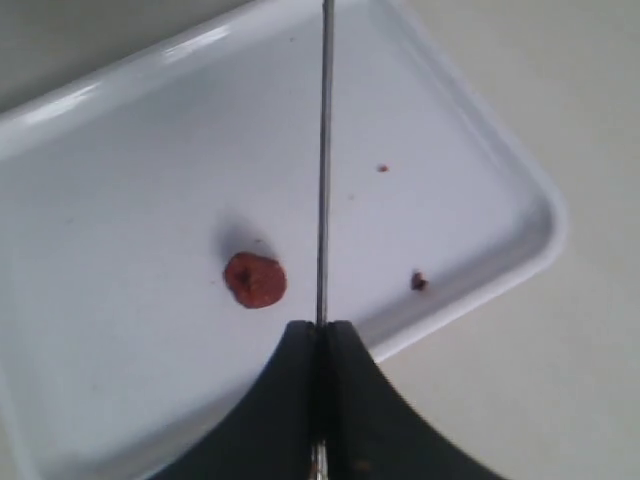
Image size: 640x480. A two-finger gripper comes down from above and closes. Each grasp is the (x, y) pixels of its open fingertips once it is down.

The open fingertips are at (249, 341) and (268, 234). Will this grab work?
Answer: Yes

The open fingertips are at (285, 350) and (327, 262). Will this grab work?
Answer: No

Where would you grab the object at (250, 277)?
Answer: [[216, 318], [300, 253]]

